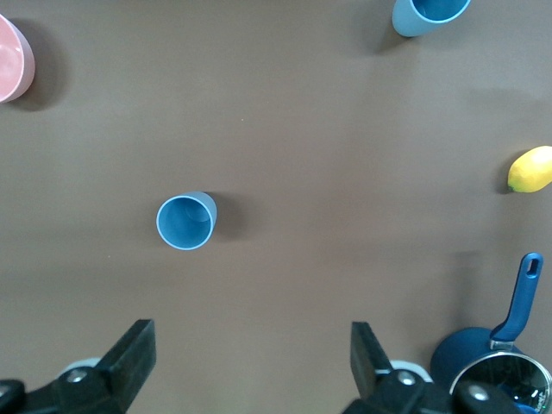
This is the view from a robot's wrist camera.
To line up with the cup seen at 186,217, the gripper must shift left.
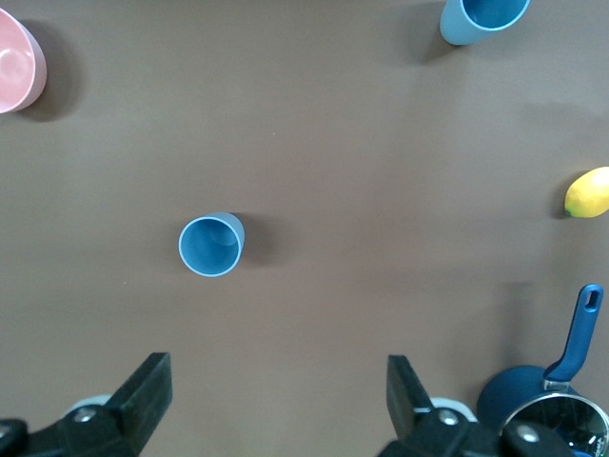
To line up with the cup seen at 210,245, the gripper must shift left.
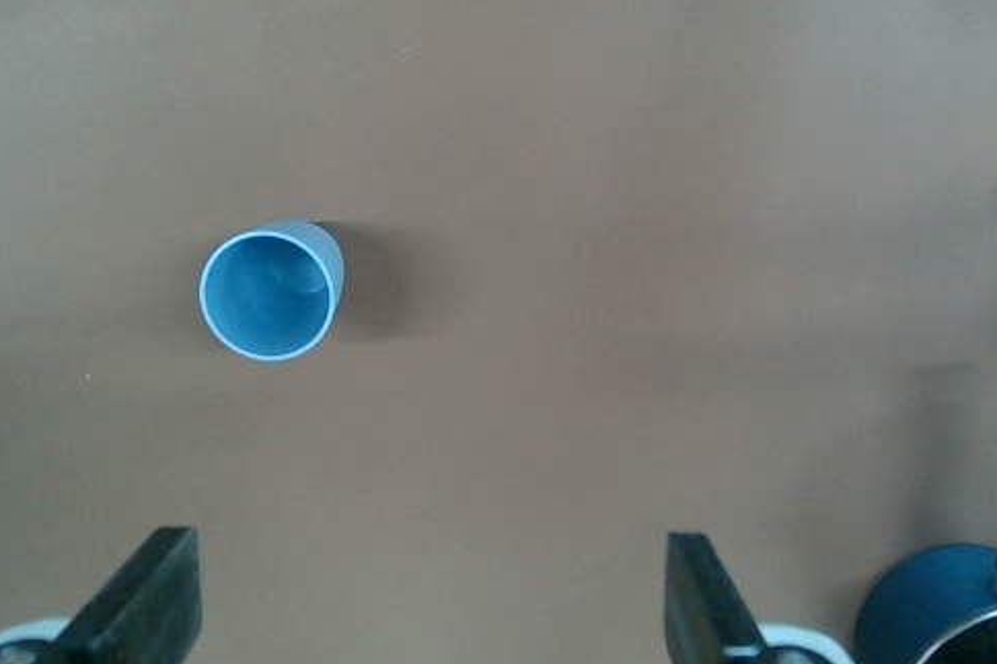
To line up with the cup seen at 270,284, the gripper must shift left.
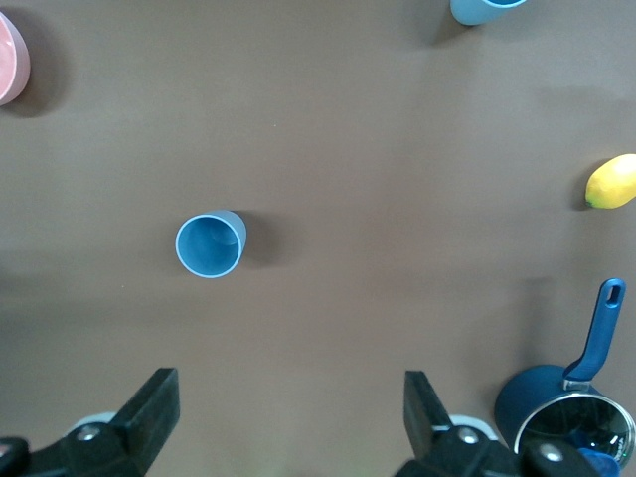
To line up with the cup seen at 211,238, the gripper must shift left.
